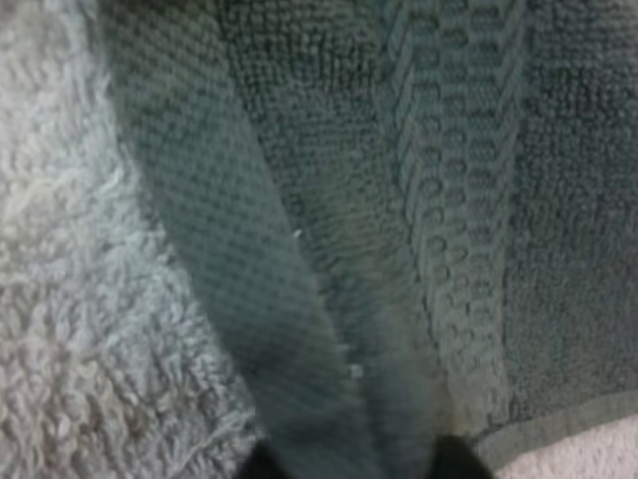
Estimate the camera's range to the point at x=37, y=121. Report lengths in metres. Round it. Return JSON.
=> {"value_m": 0.08}
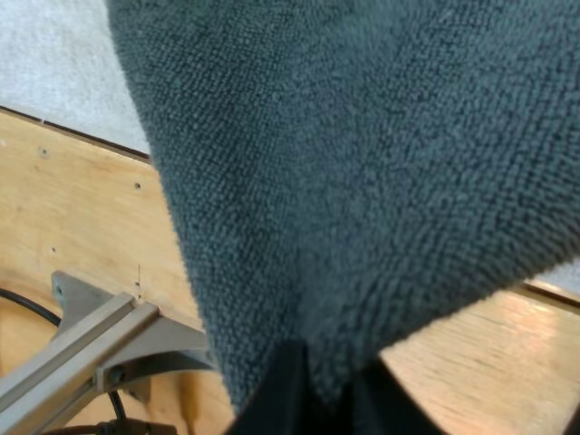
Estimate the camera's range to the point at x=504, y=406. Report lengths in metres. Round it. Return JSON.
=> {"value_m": 0.26}
